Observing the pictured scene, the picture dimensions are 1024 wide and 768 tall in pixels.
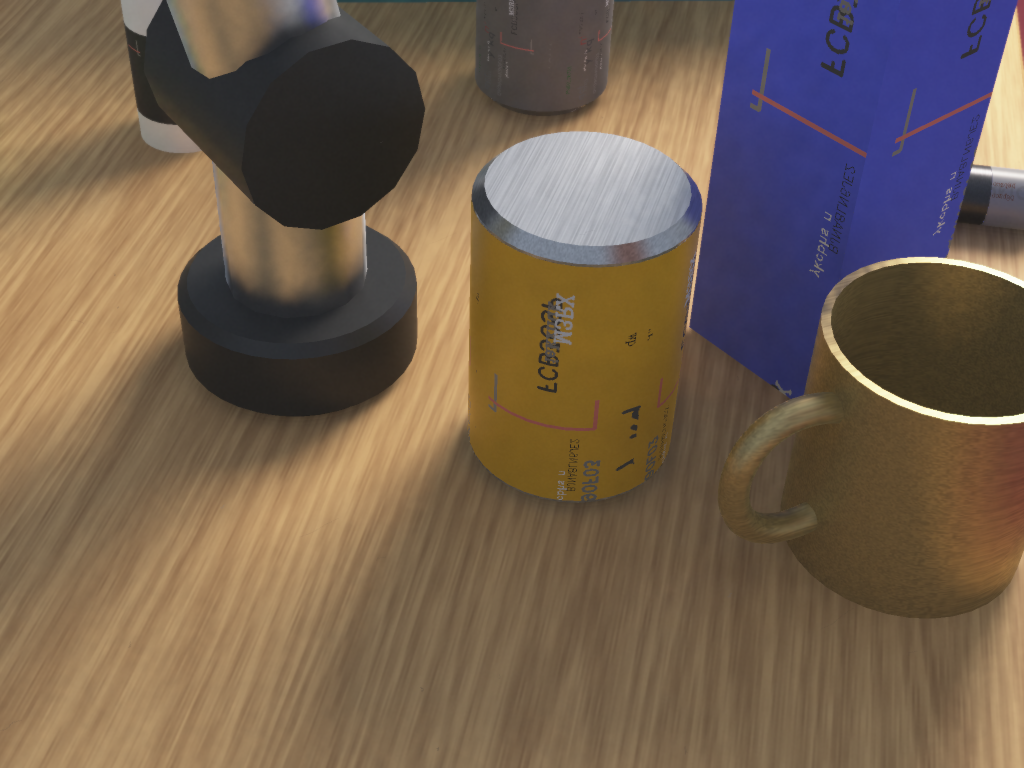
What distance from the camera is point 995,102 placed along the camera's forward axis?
2.424 feet

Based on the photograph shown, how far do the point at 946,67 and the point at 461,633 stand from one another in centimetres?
24.3

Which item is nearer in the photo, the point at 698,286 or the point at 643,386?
the point at 643,386

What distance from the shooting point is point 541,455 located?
49.9 cm

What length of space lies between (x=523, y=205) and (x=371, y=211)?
7.90 inches

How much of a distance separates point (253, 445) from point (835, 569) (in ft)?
0.687

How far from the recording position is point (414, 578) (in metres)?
0.489

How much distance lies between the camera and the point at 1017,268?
63.2cm

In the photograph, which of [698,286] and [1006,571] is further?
[698,286]

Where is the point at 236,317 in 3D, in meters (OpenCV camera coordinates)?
(-0.100, -0.024, 0.534)

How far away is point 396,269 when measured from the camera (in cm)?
55.9

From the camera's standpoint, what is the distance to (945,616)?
48.3 centimetres

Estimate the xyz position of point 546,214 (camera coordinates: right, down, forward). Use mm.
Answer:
(11, -53, 457)

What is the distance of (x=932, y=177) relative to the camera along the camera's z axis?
520 millimetres

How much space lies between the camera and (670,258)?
1.494ft

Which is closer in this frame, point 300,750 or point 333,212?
point 300,750

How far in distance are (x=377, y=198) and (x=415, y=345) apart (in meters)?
0.081
